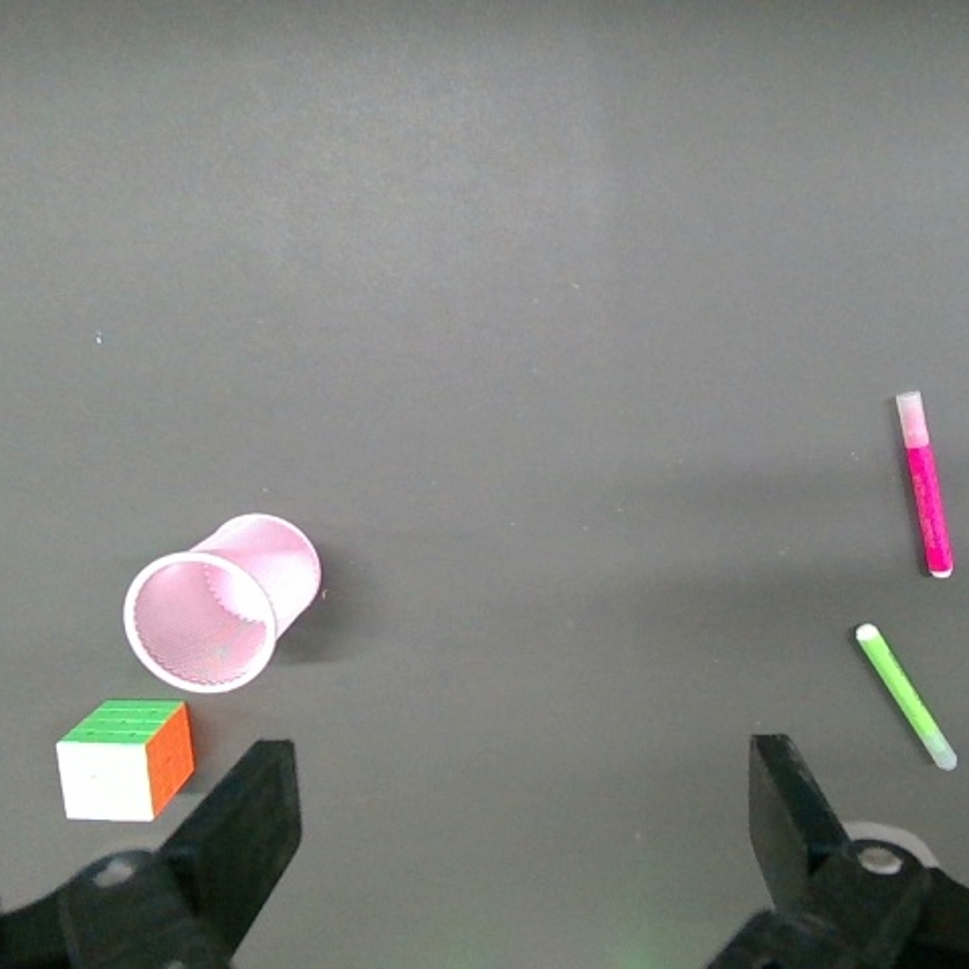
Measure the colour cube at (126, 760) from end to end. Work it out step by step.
Physical span: about 8.3 cm
Edge pixels: (126, 701), (126, 820)
Span in pixels = 820 - 701 = 119 px
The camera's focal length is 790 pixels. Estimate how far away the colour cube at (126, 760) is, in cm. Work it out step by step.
Depth = focal length * physical span / span in pixels = 790 * 8.3 / 119 = 55.1 cm
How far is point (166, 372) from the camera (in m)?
0.523
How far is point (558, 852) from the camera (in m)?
0.610
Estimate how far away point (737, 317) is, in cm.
50.7
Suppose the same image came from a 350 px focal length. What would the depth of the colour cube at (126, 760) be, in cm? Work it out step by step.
Depth = focal length * physical span / span in pixels = 350 * 8.3 / 119 = 24.4 cm
